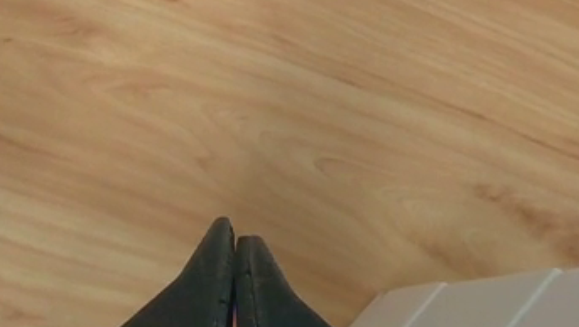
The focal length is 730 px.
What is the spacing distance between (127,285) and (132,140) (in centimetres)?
7.0

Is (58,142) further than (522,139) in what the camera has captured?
No

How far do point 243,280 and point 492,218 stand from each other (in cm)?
28.8

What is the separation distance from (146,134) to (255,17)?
84 mm

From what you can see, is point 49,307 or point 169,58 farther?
point 169,58

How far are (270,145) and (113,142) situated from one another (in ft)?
0.25

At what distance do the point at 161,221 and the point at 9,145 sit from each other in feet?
0.27

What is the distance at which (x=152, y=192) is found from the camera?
348mm

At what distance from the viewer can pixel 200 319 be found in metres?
0.10

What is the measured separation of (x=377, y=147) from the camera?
37.4 cm

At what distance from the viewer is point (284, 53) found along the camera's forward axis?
0.38 meters

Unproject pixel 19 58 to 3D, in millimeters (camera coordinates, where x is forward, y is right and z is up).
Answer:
(349, -133, 52)

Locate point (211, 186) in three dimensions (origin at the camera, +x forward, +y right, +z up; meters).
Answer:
(0.354, -0.038, -0.011)

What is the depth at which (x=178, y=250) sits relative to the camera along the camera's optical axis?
34.5 centimetres

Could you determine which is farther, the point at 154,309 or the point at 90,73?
the point at 90,73

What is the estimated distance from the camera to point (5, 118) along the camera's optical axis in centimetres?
34.2

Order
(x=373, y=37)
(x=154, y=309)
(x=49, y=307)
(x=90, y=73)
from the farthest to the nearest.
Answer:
(x=373, y=37)
(x=90, y=73)
(x=49, y=307)
(x=154, y=309)

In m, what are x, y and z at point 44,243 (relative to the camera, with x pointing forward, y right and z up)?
(0.333, -0.114, -0.037)

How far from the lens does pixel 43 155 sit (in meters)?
0.34

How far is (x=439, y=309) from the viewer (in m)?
0.30

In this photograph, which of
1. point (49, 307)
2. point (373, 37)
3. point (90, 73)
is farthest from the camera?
point (373, 37)

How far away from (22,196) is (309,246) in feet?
0.46

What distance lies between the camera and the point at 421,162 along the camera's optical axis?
377mm
